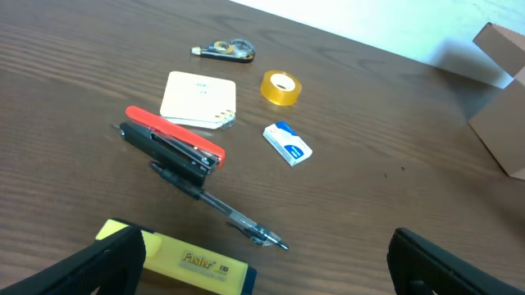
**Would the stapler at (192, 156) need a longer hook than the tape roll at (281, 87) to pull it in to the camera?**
No

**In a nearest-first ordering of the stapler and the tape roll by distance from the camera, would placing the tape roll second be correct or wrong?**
Correct

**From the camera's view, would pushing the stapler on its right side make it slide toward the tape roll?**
No

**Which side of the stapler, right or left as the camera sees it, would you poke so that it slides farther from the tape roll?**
Right

